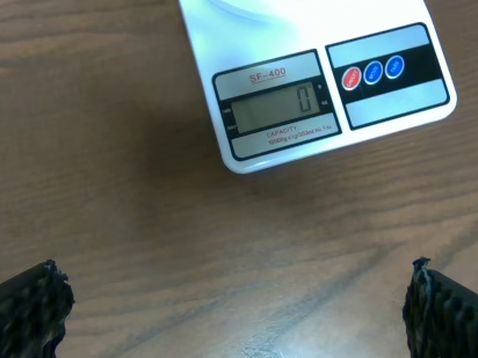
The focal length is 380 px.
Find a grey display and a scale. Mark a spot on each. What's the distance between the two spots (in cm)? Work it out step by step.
Grey display: at (288, 104), depth ≈ 22.7 cm
Scale: at (324, 71), depth ≈ 23.1 cm
Difference across the image ≈ 3.1 cm
Depth difference = 23.1 - 22.7 = 0.4 cm
Total distance = √(difference across the image² + depth difference²) = √(3.1² + 0.4²) = 3.1 cm
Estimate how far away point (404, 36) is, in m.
0.23
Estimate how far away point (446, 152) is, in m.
0.24
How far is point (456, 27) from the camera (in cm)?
25.9
